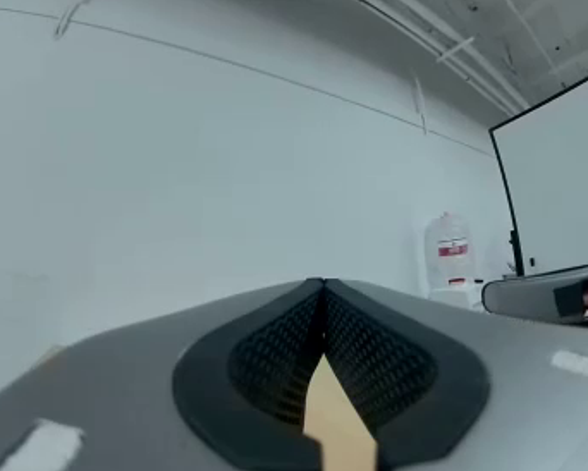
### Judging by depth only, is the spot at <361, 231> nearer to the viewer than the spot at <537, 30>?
yes

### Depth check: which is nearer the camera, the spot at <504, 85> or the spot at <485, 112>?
Between the spot at <504, 85> and the spot at <485, 112>, the lens is nearest to the spot at <504, 85>.

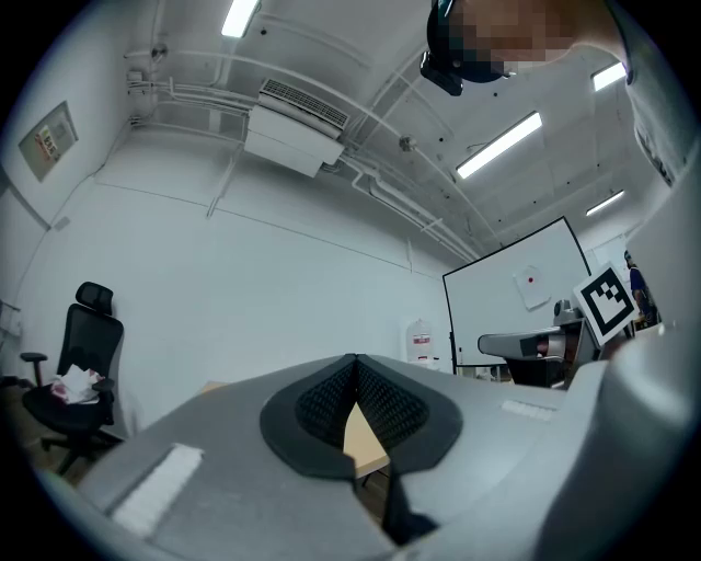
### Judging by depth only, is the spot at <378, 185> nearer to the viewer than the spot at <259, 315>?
no

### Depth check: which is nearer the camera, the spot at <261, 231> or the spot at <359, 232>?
Between the spot at <261, 231> and the spot at <359, 232>, the lens is nearest to the spot at <261, 231>.

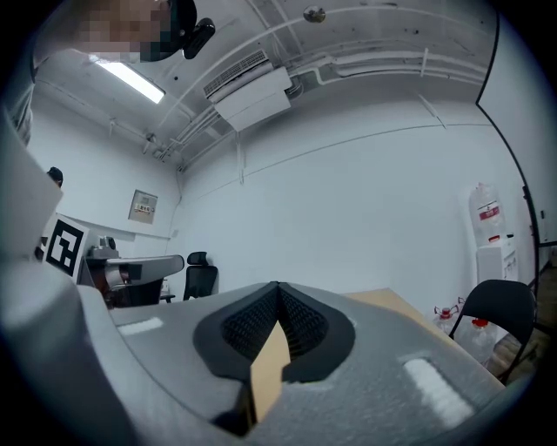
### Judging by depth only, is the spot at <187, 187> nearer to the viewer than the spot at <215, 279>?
no

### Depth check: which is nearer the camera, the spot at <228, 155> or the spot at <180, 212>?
Between the spot at <228, 155> and the spot at <180, 212>, the lens is nearest to the spot at <228, 155>.

